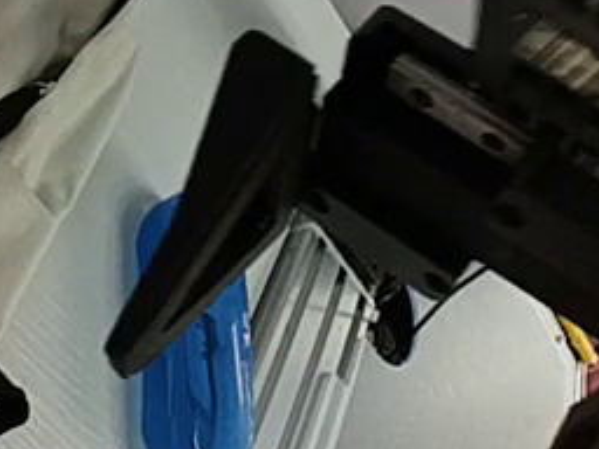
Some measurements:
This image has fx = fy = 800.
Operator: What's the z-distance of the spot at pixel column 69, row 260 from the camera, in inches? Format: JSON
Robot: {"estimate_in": 15.4}
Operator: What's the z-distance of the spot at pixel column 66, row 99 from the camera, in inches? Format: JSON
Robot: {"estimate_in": 14.3}
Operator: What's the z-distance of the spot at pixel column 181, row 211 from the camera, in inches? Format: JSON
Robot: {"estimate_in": 6.5}
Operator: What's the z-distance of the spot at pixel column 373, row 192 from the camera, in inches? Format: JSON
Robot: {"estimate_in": 8.2}
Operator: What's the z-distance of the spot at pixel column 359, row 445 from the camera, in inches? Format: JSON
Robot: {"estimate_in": 21.9}
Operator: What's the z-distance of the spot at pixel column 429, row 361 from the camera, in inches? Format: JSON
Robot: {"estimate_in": 26.8}
